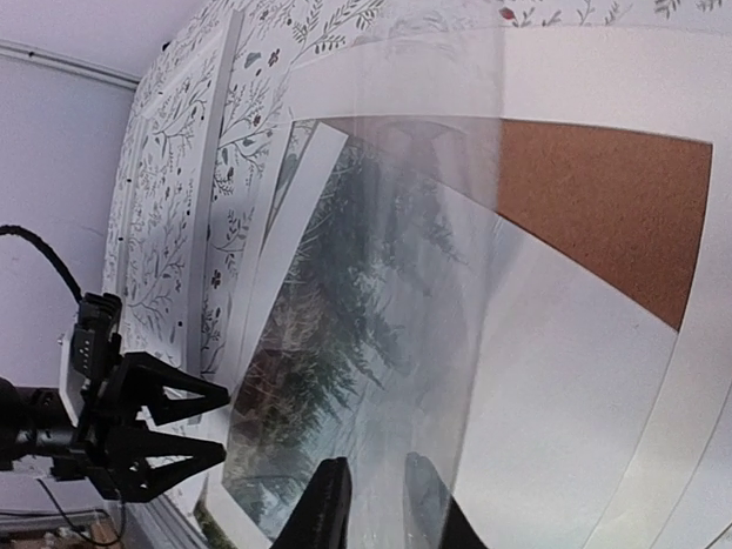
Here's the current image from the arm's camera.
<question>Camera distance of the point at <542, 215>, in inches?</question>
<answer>Roughly 5.9 inches from the viewpoint.</answer>
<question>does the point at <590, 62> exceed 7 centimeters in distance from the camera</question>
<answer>Yes.</answer>
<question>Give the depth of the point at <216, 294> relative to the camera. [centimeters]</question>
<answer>Somewhere near 32.8 centimeters.</answer>
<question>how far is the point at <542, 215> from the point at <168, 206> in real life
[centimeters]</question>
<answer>Estimated: 42.9 centimeters.</answer>
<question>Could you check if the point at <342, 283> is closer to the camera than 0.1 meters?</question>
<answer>No.</answer>
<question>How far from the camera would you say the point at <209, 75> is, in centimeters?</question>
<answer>About 40.9 centimeters from the camera.</answer>
